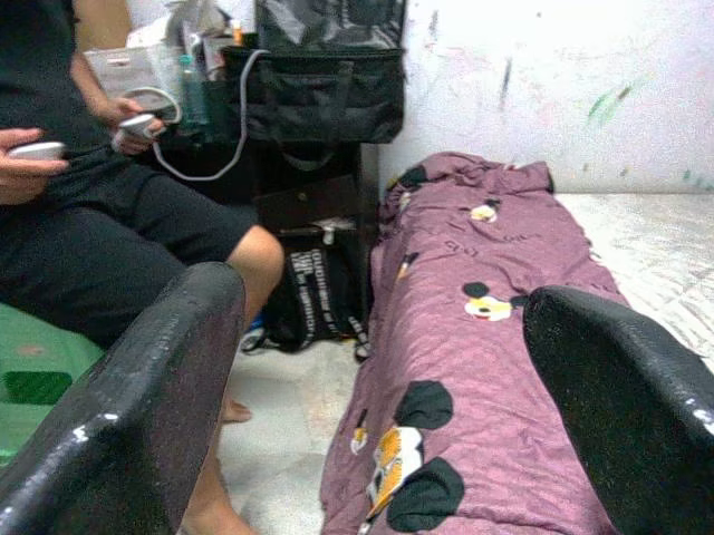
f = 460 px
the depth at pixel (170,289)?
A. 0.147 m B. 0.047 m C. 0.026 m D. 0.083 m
D
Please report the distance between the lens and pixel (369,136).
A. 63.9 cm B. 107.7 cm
B
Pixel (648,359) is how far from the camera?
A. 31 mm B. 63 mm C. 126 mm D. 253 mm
B
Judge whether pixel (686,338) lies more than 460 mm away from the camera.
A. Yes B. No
A
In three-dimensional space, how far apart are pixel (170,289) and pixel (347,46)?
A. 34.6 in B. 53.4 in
B
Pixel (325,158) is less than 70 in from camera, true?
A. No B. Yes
B
